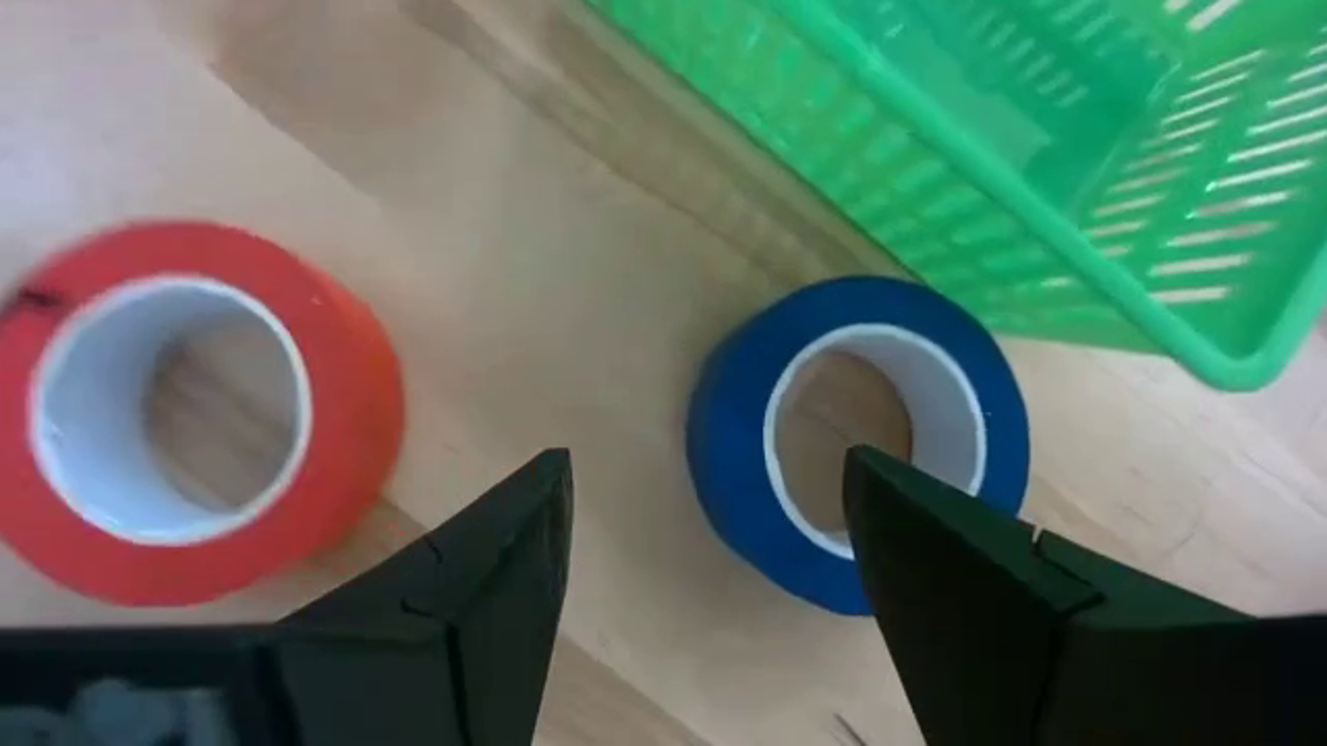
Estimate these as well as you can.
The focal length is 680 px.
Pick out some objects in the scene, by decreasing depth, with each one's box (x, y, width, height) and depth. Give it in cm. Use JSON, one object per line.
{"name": "green plastic basket", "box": [589, 0, 738, 390], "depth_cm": 15.1}
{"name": "blue tape roll", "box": [686, 278, 344, 337], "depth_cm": 13.1}
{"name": "red tape roll", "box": [0, 222, 404, 383], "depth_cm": 10.3}

